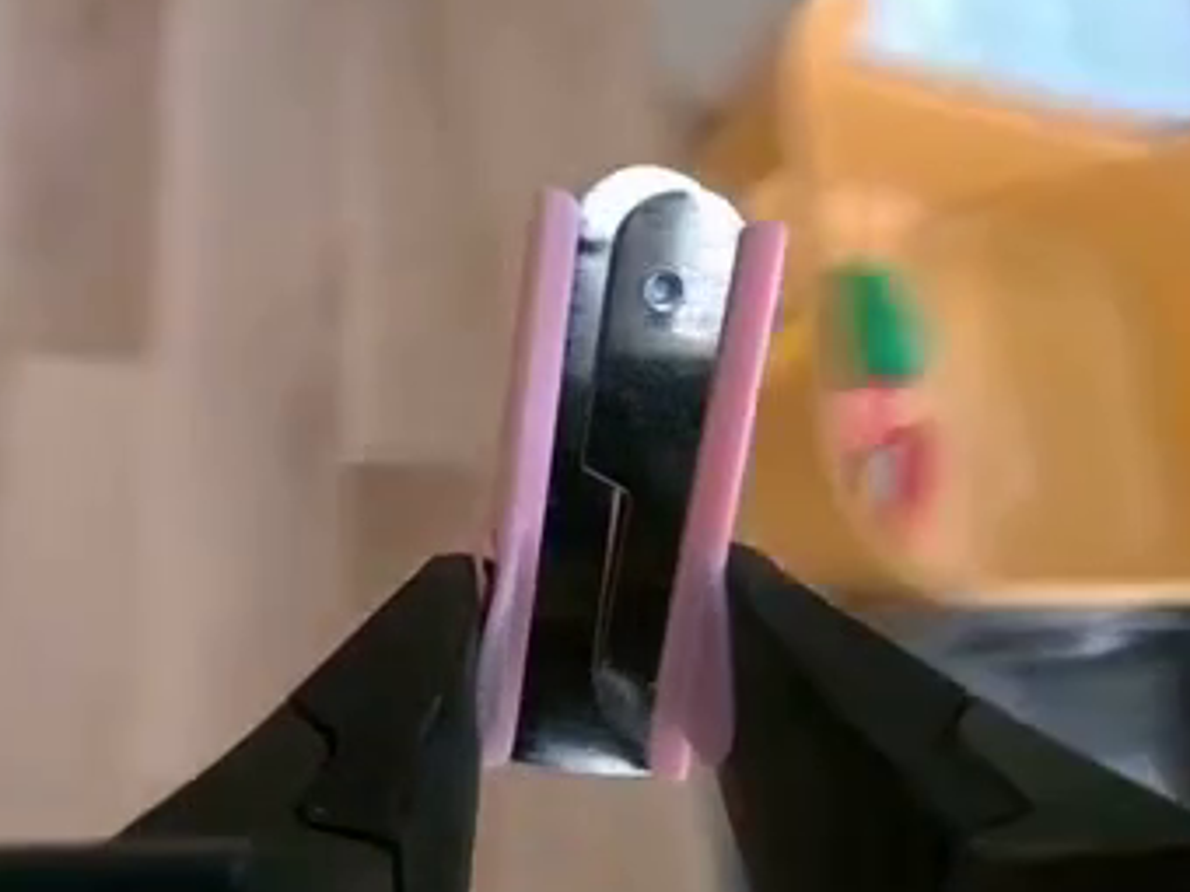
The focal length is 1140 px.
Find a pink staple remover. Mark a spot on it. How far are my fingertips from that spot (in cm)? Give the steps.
Where the fingertips would meet: at (605, 594), depth ~ 10.9 cm
Pink staple remover: at (652, 274), depth ~ 10.2 cm
Ahead = object depth - fingertip depth = 10.2 - 10.9 = -0.7 cm
Right of the fingertips ~ 0.4 cm
Down from the fingertips ~ -3.0 cm
Total distance = sqrt(ahead**2 + right**2 + down**2) = sqrt((-0.7)**2 + 0.4**2 + (-3.0)**2) = 3.1 cm
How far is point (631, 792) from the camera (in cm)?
27.1
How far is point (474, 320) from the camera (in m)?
0.29
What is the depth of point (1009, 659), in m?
0.32
